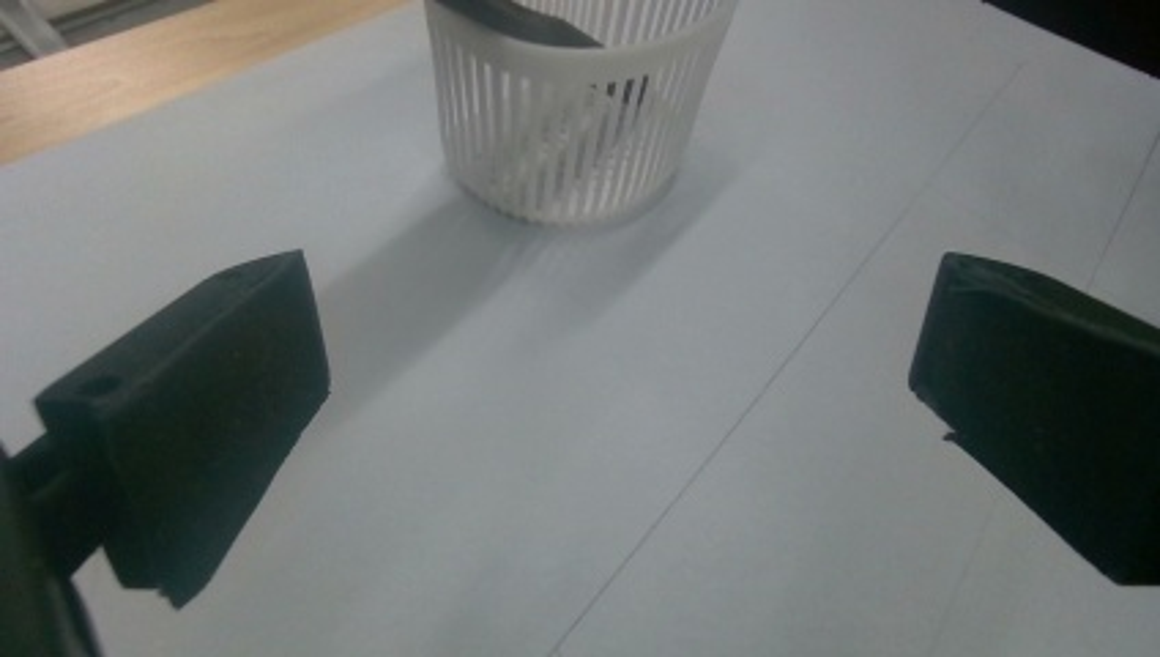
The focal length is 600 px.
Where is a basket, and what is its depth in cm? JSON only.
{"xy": [564, 119], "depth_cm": 21.5}
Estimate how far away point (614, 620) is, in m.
0.187
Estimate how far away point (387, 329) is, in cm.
23.4
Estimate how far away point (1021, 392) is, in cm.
7.0
